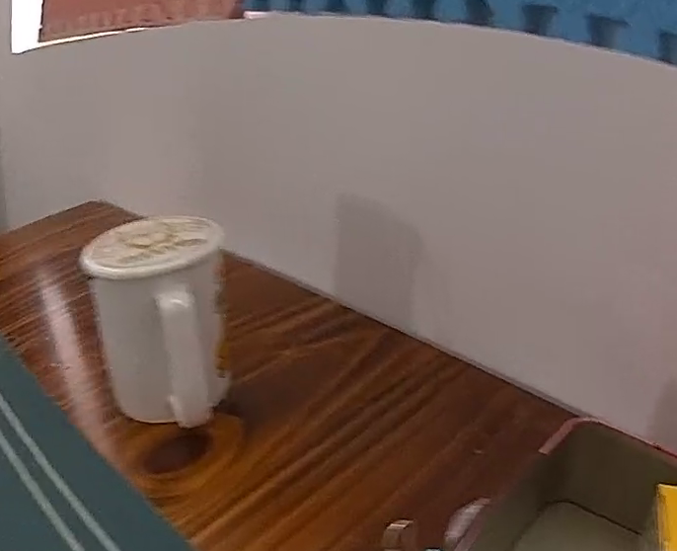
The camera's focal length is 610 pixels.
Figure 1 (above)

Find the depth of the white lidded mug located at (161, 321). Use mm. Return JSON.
{"value_mm": 310}
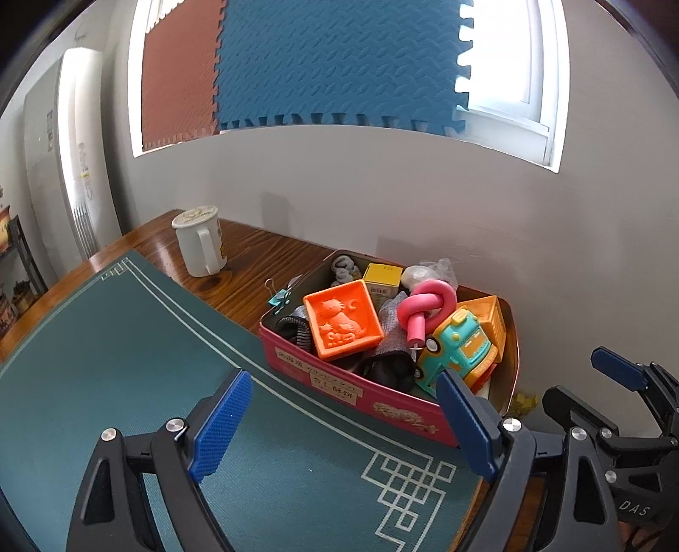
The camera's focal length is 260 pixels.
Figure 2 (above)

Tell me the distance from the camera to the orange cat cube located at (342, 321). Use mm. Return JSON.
{"value_mm": 206}
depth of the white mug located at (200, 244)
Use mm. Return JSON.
{"value_mm": 362}
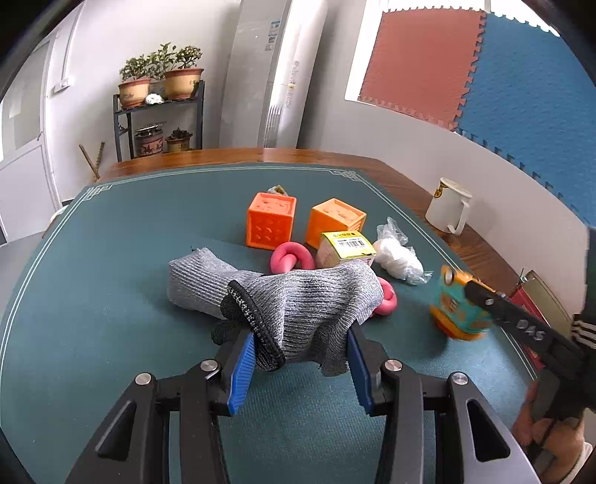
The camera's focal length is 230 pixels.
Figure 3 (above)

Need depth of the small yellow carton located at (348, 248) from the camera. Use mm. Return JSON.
{"value_mm": 224}
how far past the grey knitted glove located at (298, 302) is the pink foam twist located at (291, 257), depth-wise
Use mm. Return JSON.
{"value_mm": 132}
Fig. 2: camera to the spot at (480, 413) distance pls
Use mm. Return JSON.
{"value_mm": 74}
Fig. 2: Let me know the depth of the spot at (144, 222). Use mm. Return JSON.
{"value_mm": 974}
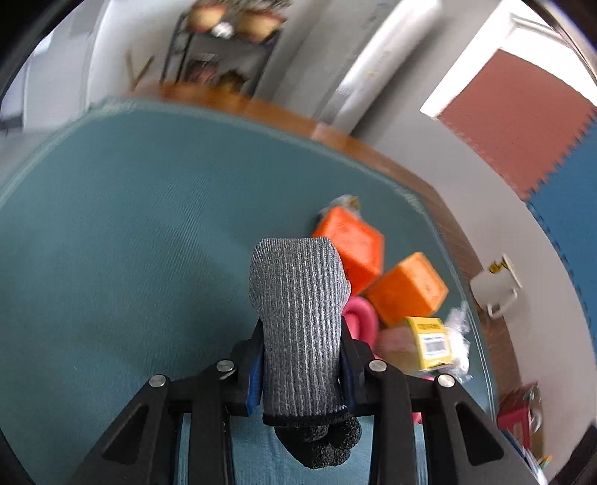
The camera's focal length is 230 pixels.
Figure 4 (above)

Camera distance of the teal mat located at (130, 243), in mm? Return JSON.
{"value_mm": 144}
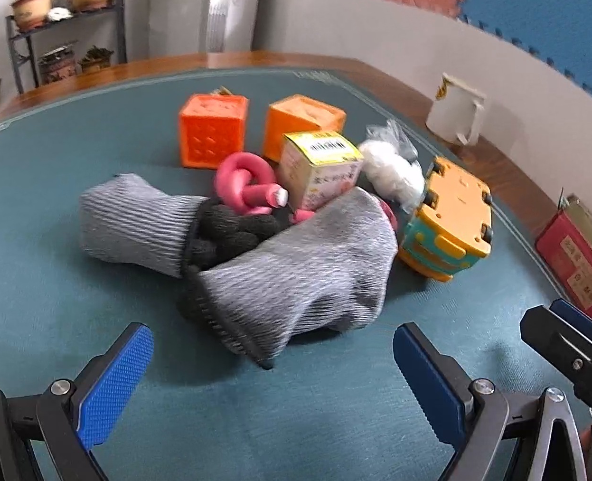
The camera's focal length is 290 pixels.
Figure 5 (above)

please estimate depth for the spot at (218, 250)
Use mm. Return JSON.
{"value_mm": 148}
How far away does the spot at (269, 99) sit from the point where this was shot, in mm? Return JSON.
{"value_mm": 383}
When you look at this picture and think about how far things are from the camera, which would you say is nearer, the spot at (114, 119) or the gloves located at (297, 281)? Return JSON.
{"value": "gloves located at (297, 281)"}
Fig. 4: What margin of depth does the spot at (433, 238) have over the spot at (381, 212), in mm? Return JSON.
{"value_mm": 53}
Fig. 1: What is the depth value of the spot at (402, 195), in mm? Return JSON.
{"value_mm": 425}
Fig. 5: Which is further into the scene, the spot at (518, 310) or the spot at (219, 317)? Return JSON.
{"value": "spot at (518, 310)"}
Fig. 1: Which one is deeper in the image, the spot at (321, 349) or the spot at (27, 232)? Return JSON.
{"value": "spot at (27, 232)"}
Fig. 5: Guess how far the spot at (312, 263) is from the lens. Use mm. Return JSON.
{"value_mm": 121}
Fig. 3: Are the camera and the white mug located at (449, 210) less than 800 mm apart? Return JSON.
{"value": true}
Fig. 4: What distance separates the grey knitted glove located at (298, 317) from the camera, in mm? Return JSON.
{"value_mm": 91}
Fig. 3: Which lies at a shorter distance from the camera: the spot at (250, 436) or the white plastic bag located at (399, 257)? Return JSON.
{"value": "spot at (250, 436)"}
